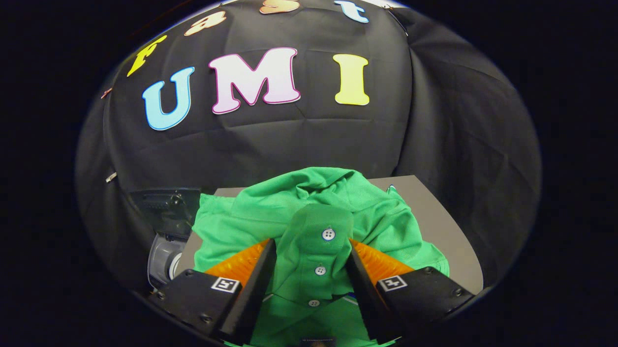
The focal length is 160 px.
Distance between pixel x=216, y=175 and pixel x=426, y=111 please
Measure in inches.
Best guess: 39.8 inches.
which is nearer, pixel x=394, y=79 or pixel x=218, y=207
It's pixel x=218, y=207.
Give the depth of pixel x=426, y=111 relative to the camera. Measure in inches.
Estimated at 19.9 inches.
